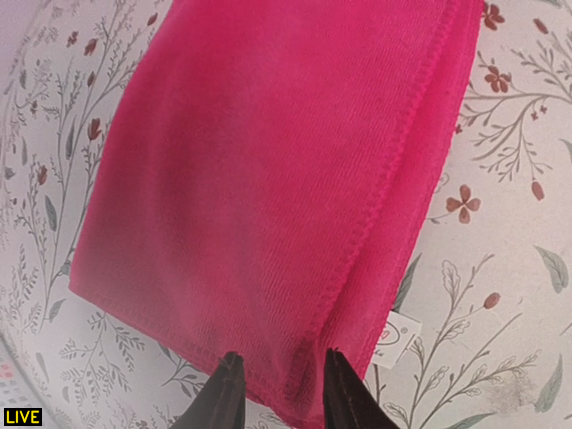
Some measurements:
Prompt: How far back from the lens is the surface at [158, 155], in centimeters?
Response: 12.4 cm

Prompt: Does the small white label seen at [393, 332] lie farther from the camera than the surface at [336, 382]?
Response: Yep

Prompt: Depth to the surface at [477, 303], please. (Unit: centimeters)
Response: 10.3 cm

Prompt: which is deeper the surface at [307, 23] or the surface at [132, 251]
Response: The surface at [132, 251]

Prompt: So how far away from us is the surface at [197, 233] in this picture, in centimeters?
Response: 12.1 cm

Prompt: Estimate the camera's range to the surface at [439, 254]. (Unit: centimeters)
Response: 10.9 cm

